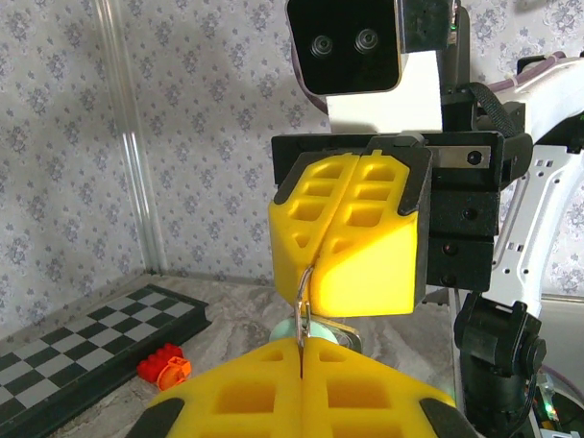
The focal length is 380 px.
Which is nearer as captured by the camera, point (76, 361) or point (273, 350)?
point (273, 350)

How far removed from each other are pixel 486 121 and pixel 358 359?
0.774 feet

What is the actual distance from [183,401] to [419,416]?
0.039 metres

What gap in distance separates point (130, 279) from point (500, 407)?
2.736ft

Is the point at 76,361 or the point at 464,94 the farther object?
the point at 76,361

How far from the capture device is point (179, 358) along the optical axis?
57.7 centimetres

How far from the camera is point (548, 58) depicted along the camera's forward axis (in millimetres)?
397

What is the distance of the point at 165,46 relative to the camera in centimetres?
83.2

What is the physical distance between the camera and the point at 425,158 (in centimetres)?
13.7

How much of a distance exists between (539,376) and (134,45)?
0.983 meters

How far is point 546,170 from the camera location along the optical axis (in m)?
0.416

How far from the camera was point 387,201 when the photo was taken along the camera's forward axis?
12.0 cm

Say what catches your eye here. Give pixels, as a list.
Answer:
- small pale green key (288, 330)
- keyring (302, 310)

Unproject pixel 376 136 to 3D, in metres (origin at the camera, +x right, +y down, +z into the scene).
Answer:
(0.036, -0.035, 0.160)

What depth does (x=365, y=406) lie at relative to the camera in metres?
0.072

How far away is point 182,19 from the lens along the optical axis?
80.2 centimetres

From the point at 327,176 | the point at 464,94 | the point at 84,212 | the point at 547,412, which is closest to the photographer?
the point at 327,176

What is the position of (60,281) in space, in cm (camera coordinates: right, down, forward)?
(-47.4, 12.9, 76.9)
